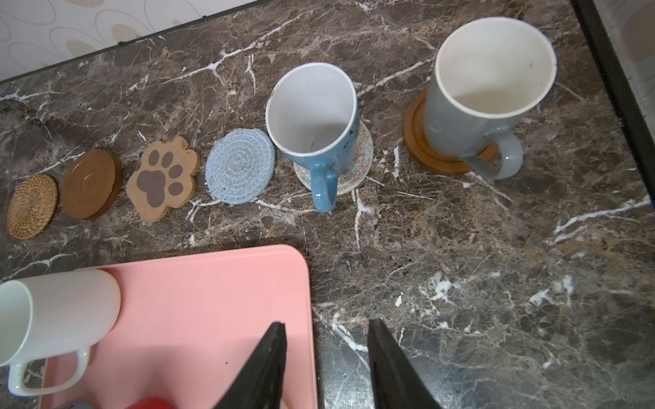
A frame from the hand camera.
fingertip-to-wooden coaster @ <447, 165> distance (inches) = 9.1
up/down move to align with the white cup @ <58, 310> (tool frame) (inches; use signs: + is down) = 5.0
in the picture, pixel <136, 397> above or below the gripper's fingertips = below
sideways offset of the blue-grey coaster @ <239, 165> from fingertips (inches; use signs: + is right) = -4.7
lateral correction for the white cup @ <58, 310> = left
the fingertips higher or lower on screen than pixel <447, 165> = lower
